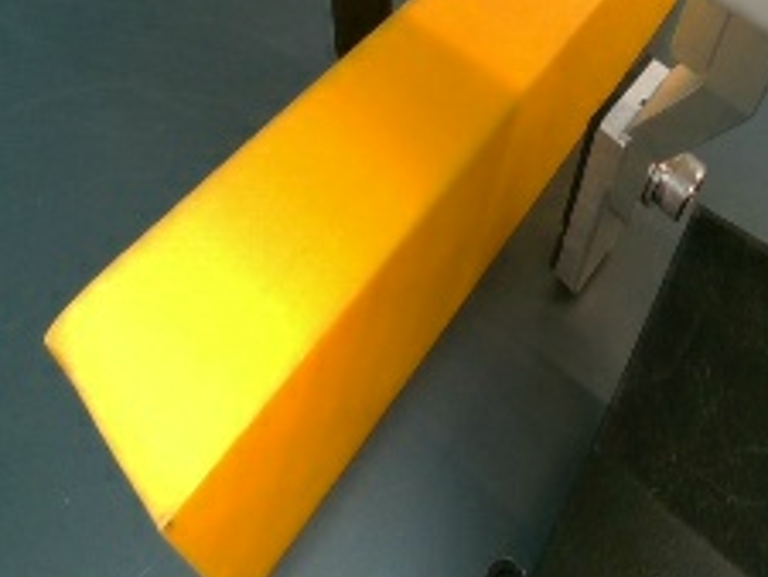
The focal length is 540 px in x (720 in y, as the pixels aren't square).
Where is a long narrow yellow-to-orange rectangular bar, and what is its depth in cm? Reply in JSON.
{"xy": [237, 360], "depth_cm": 8.3}
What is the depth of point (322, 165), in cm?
10.3
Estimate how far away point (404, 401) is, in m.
0.12
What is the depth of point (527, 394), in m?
0.12
